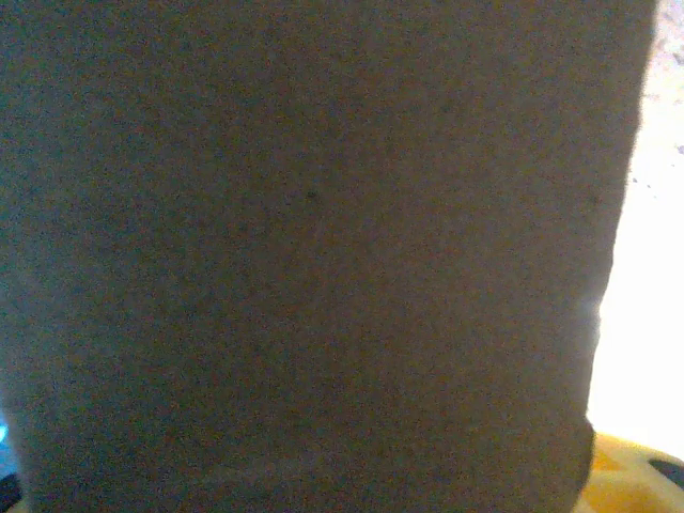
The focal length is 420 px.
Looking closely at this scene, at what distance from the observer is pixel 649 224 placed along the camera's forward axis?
11.0cm

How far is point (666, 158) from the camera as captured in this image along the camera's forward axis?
0.090 m

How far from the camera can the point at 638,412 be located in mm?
228

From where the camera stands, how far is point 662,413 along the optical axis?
0.666ft

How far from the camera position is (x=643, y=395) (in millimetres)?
204

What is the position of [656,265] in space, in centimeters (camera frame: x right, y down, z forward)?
(9.1, 0.1, 12.0)

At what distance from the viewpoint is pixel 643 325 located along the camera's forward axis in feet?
0.499

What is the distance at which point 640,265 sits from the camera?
0.414 ft

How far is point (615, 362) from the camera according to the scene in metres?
0.201

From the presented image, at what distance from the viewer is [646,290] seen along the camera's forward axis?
0.440 feet
